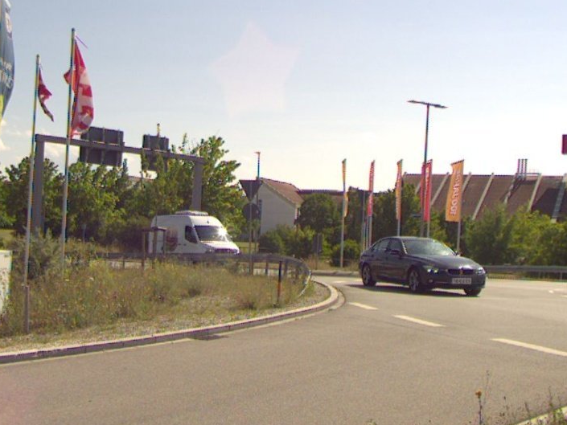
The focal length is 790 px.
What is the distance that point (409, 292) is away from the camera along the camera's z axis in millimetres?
18342

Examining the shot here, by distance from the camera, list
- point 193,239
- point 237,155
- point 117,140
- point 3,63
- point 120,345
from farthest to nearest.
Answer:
point 237,155
point 117,140
point 193,239
point 3,63
point 120,345

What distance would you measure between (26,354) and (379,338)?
4.47 m

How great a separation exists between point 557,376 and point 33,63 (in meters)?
21.5

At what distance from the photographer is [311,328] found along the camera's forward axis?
1117 cm

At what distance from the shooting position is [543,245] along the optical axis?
2157 inches

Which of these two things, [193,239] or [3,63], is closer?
[3,63]

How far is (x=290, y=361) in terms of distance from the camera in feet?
27.6

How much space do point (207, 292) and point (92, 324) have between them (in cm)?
617

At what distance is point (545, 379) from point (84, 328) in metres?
5.68

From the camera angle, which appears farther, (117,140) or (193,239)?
(117,140)

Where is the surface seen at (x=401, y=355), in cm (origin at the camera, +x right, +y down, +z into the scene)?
(128, 154, 914)

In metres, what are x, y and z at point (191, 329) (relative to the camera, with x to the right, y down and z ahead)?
(-1.25, 1.52, 10.59)

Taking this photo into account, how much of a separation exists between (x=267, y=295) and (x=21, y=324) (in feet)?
17.1

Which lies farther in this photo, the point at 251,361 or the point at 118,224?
the point at 118,224

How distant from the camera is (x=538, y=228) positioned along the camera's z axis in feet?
182

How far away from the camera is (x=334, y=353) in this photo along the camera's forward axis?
897 cm

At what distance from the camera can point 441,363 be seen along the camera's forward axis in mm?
8729

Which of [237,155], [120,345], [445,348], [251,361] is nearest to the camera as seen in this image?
[251,361]

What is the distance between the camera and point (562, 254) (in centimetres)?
5672

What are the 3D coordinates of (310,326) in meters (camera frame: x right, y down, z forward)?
(0.35, 1.57, 11.49)

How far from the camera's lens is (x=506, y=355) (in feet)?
31.3

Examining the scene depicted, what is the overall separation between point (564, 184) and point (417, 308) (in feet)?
144
